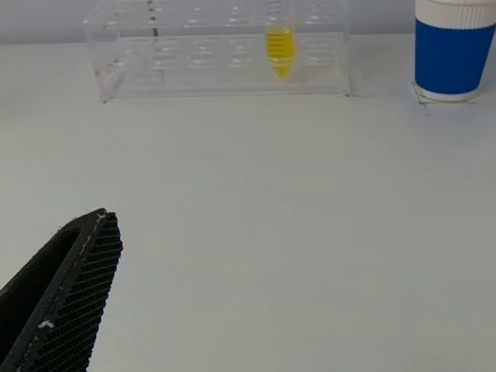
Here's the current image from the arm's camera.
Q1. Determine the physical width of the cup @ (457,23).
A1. 2.5in

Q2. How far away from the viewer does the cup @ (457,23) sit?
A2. 17.7in

